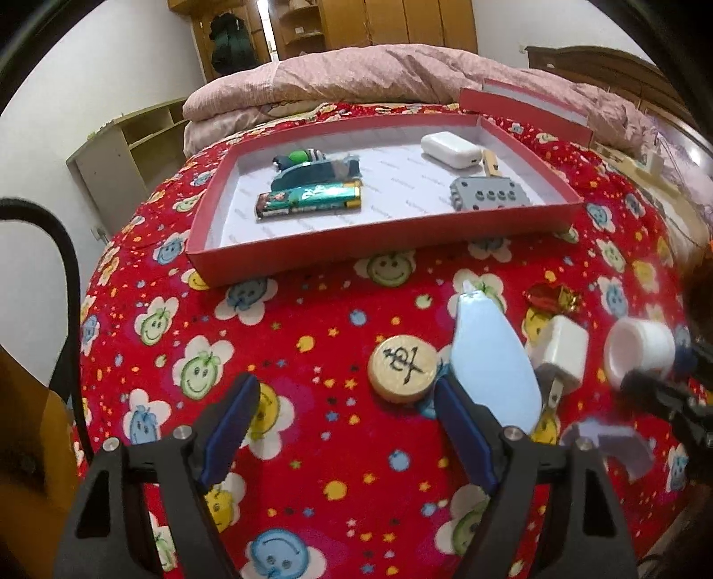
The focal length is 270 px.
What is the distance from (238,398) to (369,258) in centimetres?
10.8

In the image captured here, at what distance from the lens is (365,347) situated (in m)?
0.133

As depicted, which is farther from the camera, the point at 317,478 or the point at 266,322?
the point at 266,322

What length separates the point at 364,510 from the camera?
0.294 ft

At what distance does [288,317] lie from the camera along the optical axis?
147 mm

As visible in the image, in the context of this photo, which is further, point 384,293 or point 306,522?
point 384,293

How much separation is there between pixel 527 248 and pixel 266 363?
7.23 inches

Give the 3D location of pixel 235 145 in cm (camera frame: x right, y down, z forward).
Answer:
(-11.2, -16.4, 23.2)

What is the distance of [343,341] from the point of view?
0.136 metres

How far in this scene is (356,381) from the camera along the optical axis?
124 mm

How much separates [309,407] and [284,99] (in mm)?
816

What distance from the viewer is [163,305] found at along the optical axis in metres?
0.162

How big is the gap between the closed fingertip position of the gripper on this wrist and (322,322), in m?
0.030

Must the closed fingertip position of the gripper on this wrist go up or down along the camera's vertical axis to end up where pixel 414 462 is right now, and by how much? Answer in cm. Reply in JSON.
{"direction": "down", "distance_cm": 3.3}

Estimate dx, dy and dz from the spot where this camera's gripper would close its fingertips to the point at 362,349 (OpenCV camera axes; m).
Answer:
(0.009, -0.012, 0.002)

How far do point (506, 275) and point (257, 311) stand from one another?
151mm

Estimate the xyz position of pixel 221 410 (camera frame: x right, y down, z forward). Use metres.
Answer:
(-0.043, 0.038, 0.084)

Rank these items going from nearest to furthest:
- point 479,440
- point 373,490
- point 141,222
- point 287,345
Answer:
point 479,440, point 373,490, point 287,345, point 141,222

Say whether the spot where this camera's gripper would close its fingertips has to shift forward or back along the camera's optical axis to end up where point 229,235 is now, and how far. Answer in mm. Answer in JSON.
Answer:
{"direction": "forward", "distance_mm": 60}

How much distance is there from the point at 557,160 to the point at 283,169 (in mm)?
309

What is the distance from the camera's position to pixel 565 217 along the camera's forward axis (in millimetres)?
146

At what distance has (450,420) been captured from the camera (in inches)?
3.69

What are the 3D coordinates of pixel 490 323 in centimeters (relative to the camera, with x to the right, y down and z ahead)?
(7.0, 0.9, 11.7)

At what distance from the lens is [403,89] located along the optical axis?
58.9cm

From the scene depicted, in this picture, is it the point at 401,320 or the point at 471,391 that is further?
the point at 401,320

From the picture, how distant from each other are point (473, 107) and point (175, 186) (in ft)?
1.804

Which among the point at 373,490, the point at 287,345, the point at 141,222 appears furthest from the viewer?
the point at 141,222
